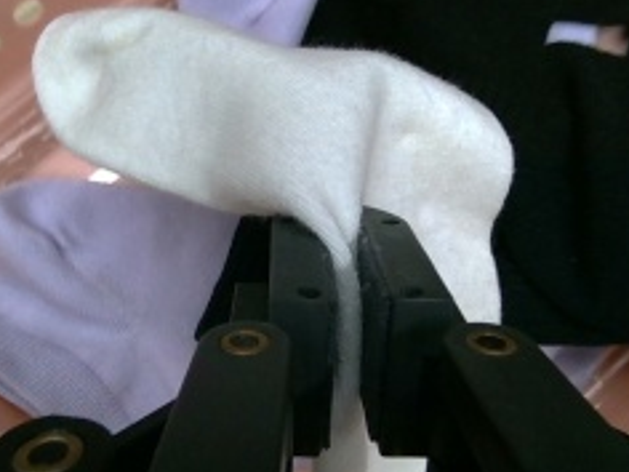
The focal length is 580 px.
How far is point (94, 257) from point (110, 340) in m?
0.024

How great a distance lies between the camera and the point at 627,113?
0.532ft

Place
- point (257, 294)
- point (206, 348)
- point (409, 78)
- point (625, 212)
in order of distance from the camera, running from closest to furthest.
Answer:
point (206, 348), point (257, 294), point (409, 78), point (625, 212)

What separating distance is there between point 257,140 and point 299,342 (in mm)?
42

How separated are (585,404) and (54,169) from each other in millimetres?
159

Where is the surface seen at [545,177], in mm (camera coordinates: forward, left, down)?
(158, -62, -16)

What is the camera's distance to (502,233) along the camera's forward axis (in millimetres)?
153

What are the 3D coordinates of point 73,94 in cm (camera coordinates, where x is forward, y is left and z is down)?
(12.1, 5.1, -3.0)

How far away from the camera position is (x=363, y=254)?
9.9 cm

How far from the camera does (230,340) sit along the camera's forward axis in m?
0.076

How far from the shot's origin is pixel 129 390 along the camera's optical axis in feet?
0.530

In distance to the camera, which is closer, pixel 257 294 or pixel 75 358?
pixel 257 294

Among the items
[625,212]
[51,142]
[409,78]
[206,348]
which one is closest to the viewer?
[206,348]

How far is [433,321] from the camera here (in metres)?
0.082

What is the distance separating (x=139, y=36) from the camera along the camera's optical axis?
115 mm

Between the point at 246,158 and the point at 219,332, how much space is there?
4.2 cm

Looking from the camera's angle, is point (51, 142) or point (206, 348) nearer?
point (206, 348)

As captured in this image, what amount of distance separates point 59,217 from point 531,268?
0.429 ft

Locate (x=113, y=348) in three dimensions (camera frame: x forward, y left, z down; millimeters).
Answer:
(163, 58, 32)

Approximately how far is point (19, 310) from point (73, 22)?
3.37 inches

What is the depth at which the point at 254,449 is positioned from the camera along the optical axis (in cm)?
5.7

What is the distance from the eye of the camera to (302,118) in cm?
10.3

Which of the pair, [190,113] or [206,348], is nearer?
[206,348]
